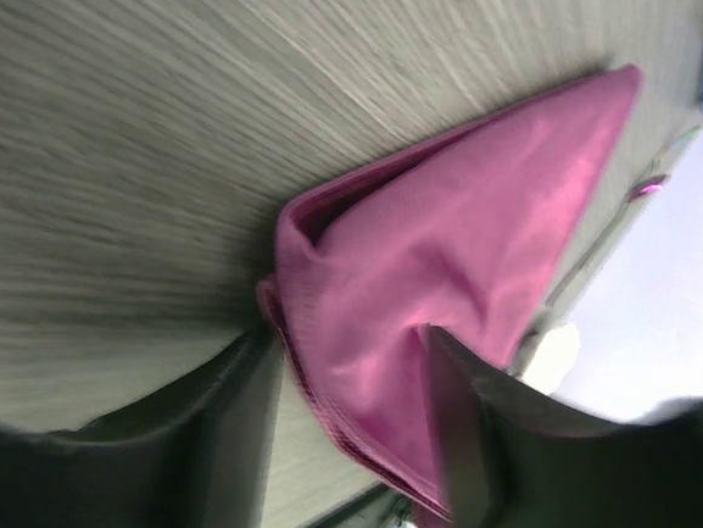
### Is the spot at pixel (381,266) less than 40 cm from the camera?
Yes.

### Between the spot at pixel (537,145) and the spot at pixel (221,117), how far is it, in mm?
150 mm.

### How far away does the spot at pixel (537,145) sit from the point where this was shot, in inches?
8.0 in.

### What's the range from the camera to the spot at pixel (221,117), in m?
0.099 m.

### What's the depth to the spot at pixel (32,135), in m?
0.076 m.

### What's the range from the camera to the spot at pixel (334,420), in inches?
6.3 in.

